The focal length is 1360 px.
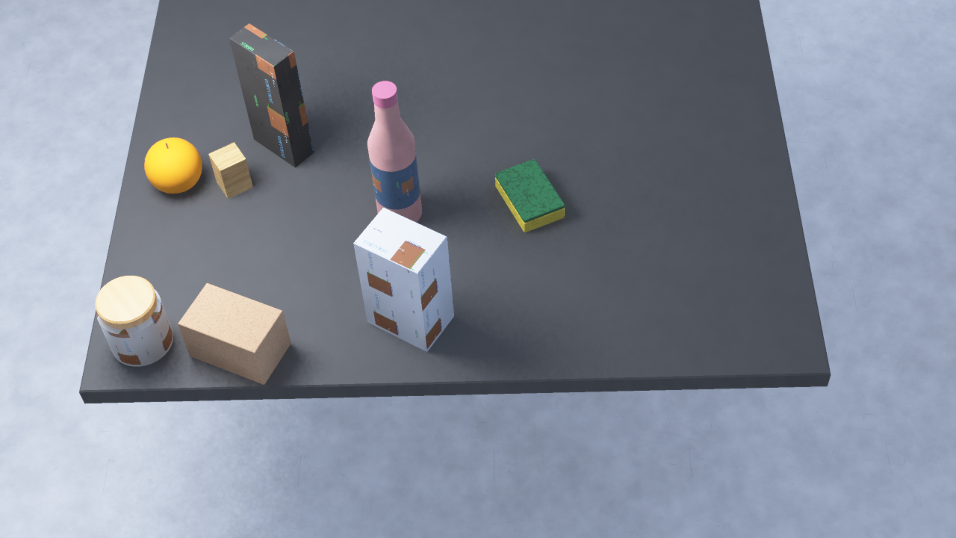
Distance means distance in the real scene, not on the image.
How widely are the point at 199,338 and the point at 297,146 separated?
344mm

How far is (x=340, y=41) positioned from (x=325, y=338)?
540mm

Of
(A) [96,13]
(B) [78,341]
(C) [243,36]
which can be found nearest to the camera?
(C) [243,36]

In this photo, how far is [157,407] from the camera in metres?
2.445

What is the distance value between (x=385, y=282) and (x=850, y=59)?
1.638 m

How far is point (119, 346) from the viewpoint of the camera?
1664 millimetres

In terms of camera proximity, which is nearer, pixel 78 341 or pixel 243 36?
pixel 243 36

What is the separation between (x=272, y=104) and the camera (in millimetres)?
1814

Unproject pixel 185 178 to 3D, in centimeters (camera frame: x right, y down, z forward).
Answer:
(-39.3, -12.2, 183.5)

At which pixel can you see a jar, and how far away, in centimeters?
[134, 320], 163.0 centimeters

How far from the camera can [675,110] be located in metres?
1.935

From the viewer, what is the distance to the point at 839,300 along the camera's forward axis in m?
2.531

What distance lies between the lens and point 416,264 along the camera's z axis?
1580 mm

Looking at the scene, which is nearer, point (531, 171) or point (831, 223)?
point (531, 171)

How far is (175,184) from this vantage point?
1.833 metres

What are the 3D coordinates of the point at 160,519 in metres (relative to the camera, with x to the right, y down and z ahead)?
(-0.538, 0.424, 2.309)

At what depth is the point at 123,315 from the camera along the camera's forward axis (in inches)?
64.29

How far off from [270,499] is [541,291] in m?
0.807
